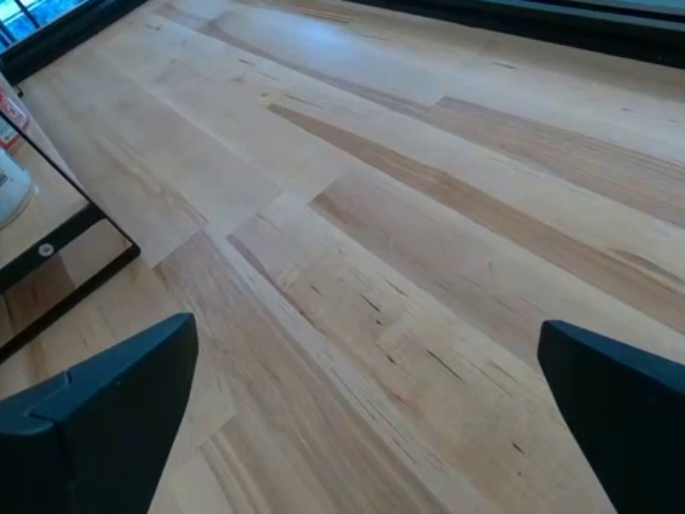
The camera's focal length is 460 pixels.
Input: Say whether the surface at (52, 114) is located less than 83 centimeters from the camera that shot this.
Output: yes
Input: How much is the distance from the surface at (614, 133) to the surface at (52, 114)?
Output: 51.0 centimeters
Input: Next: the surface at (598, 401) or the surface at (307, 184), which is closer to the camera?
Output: the surface at (598, 401)
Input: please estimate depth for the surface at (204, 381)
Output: 21.6 centimeters
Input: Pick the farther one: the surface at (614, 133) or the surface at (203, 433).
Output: the surface at (614, 133)
